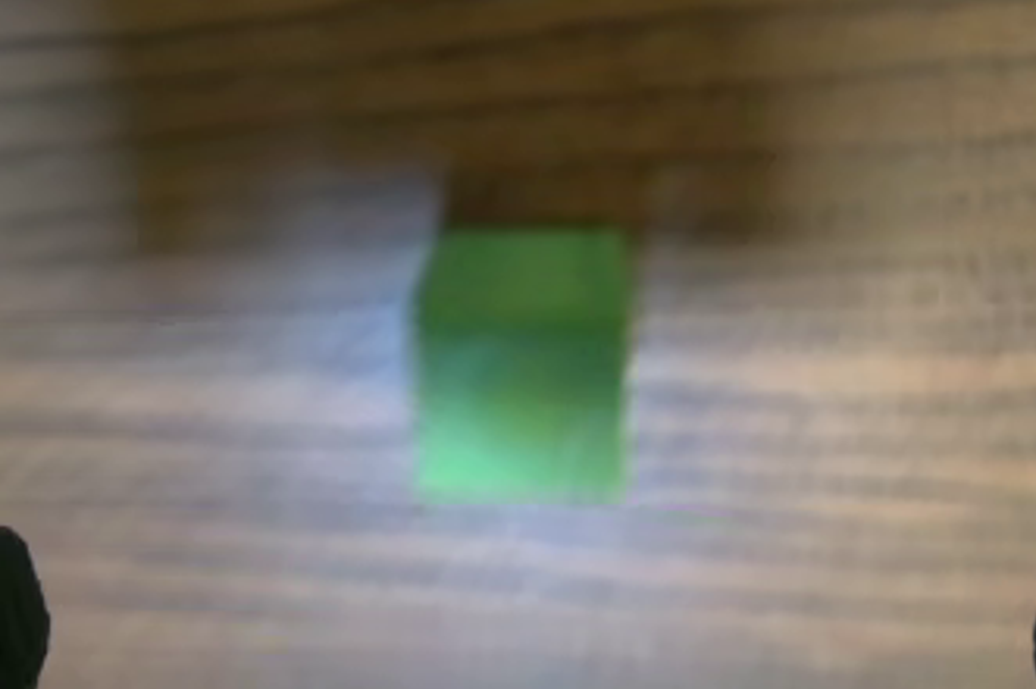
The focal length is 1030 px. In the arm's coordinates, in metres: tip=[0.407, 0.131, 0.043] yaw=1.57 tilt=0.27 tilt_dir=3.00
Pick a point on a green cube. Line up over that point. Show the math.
Green cube: at (524, 364)
Where the gripper would land: (550, 439)
Offset right in the image ≈ -0.003 m
Offset up in the image ≈ 0.010 m
Image right, in the arm's axes = (cos(yaw), sin(yaw)) = (cos(1.57), sin(1.57)) = (0.001, 1.000)
Image up, in the arm's axes = (-sin(yaw), cos(yaw)) = (-1.000, 0.001)
Move = offset right × image right + offset up × image up = -0.003 × (0.001, 1.000) + 0.010 × (-1.000, 0.001) = (-0.010, -0.003) m
Target = tip + move = (0.407, 0.131) + (-0.010, -0.003) = (0.397, 0.128) m
Distance to move = √((-0.010)² + (-0.003)²) = 0.010 m
Lined up before the move (within 0.02 m)? 0.010 < 0.02, so yes
